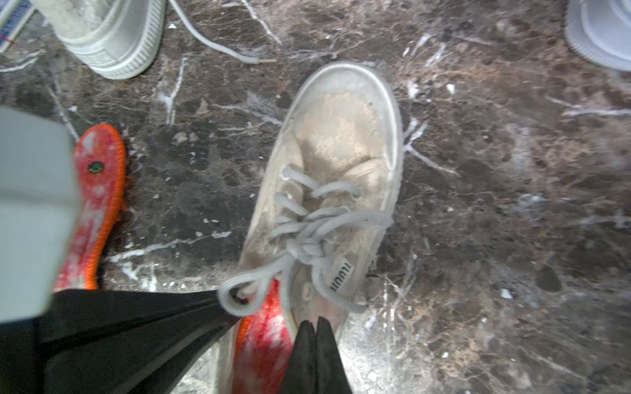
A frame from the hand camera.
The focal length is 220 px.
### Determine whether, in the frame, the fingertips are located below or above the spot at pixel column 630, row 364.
In the frame, the fingertips are above the spot at pixel column 630, row 364.

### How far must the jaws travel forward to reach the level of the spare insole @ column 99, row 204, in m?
Roughly 0.124 m ahead of the tips.

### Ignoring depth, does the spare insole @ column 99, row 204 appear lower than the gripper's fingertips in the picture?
No.

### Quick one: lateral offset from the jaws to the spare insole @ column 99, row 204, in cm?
Looks like 20.6 cm left.

